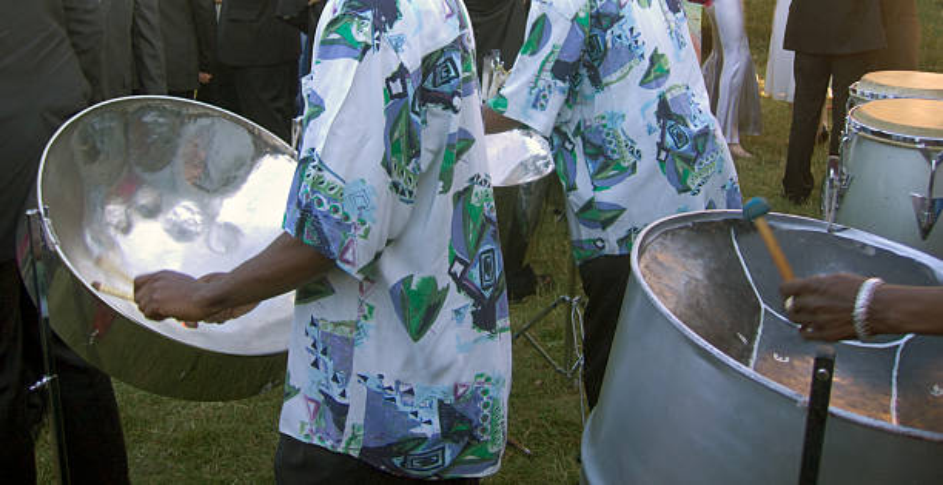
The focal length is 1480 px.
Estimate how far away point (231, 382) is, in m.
2.526
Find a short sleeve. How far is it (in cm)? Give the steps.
Pixel: (355, 145)
Opposite edges: (349, 271), (361, 13)
Span in the image = √((361 - 349)² + (271 - 13)²) = 258 px
Physical span ≈ 39.5 cm
Depth = focal length × physical span / span in the image = 1480 × 39.5 / 258 = 226.6 cm
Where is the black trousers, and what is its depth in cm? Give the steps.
Pixel: (601, 316)
Opposite edges: (590, 408), (609, 256)
Span in the image = √((609 - 590)² + (408 - 256)²) = 153 px
Physical span ≈ 33.5 cm
Depth = focal length × physical span / span in the image = 1480 × 33.5 / 153 = 324.1 cm
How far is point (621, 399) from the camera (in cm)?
246.0
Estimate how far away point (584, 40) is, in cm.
304.6
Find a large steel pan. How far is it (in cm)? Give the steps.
Pixel: (162, 224)
Opposite edges: (134, 97), (196, 399)
Span in the image = √((196 - 134)² + (399 - 97)²) = 308 px
Physical span ≈ 57.7 cm
Depth = focal length × physical span / span in the image = 1480 × 57.7 / 308 = 277.3 cm
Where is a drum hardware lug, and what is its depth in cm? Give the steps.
Pixel: (928, 200)
Opposite edges: (923, 239), (931, 154)
Span in the image = √((931 - 923)² + (239 - 154)²) = 85 px
Physical span ≈ 19.4 cm
Depth = focal length × physical span / span in the image = 1480 × 19.4 / 85 = 337.8 cm
